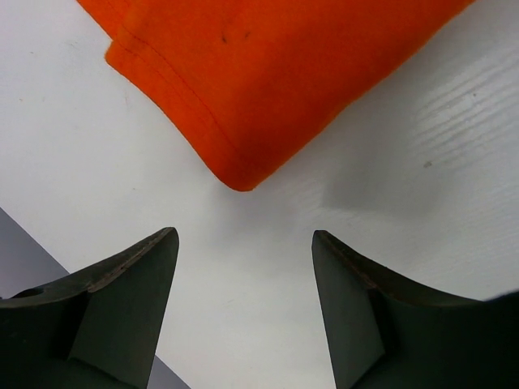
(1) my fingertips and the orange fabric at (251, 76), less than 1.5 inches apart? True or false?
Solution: False.
